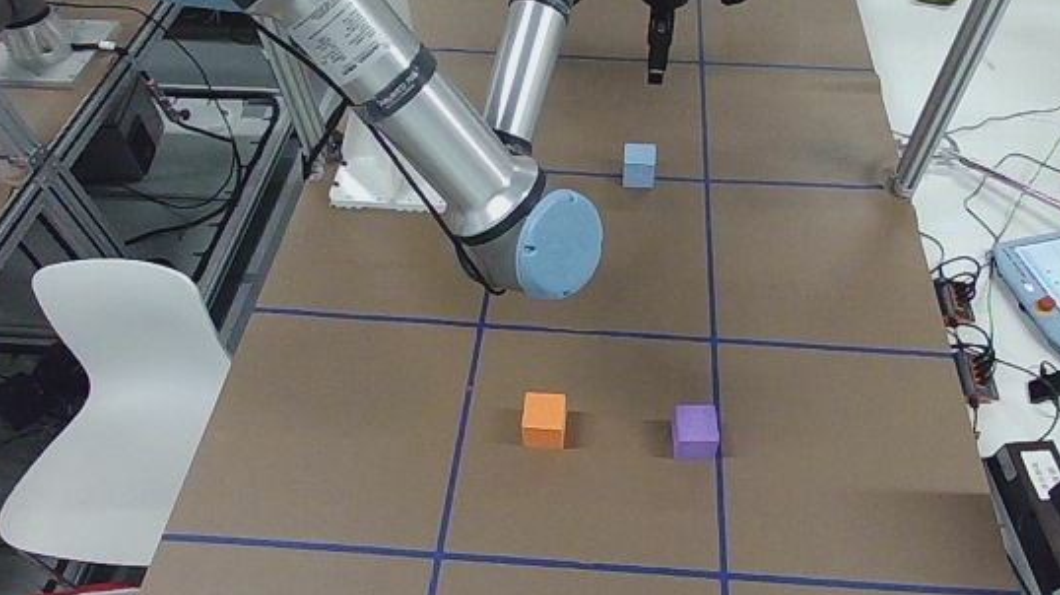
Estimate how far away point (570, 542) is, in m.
1.03
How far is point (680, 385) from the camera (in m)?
1.18
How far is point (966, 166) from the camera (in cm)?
163.5
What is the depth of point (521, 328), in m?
1.25
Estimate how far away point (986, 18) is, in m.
1.13
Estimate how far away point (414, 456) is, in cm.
110.9
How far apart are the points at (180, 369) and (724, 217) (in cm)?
121.6
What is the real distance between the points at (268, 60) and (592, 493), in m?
0.94
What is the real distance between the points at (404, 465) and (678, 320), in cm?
51.7
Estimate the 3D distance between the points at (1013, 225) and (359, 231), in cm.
133.9
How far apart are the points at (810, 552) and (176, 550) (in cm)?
88.9
